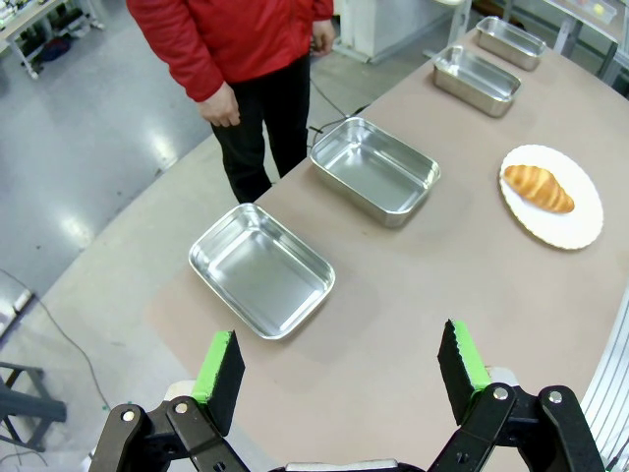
1. The spot at (430, 291): less than 62 centimeters from camera?
(1) Yes (2) No
(1) Yes
2. How far away from the viewer does the spot at (523, 15) sit?
(1) 385.6 centimeters (2) 265.7 centimeters (3) 559.6 centimeters (4) 812.0 centimeters
(2) 265.7 centimeters
3. Can you tell how far the spot at (147, 262) is from the camera?
(1) 74.6 centimeters (2) 156.0 centimeters (3) 326.2 centimeters
(2) 156.0 centimeters
